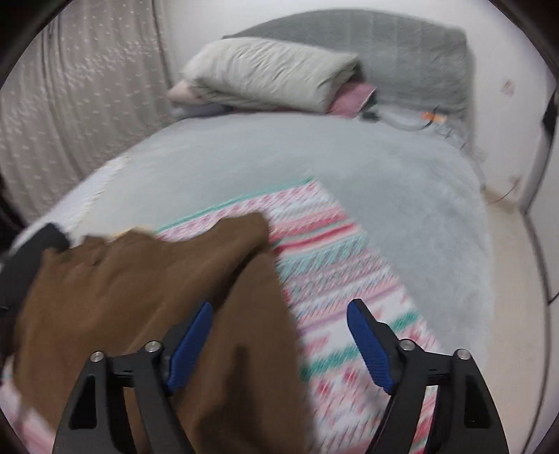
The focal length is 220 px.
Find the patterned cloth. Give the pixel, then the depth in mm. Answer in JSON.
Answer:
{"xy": [349, 279], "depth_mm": 258}

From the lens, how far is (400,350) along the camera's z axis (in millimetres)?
67

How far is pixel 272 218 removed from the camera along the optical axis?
0.35 m

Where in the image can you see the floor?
(517, 279)

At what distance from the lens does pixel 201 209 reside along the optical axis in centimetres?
40.1

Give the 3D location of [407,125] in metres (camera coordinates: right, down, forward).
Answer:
(0.514, -0.479, 0.665)

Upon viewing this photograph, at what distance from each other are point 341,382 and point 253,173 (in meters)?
0.44

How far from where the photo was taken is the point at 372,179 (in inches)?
15.99

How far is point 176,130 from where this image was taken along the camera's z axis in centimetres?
102.8

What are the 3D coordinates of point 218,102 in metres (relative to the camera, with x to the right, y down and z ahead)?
(-0.341, -0.792, 0.985)

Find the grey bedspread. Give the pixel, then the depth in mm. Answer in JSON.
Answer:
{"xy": [314, 157], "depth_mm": 497}

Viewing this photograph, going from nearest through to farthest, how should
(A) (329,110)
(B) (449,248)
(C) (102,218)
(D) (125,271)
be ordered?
(D) (125,271)
(B) (449,248)
(C) (102,218)
(A) (329,110)

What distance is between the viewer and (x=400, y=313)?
0.22 metres

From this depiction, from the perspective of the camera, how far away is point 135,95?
4.770 ft

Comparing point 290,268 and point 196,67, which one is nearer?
point 290,268

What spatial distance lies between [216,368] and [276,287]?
0.326 ft

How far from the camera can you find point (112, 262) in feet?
0.72

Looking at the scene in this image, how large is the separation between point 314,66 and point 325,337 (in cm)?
101.4

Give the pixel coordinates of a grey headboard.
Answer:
(402, 45)

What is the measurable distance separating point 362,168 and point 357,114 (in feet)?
1.74
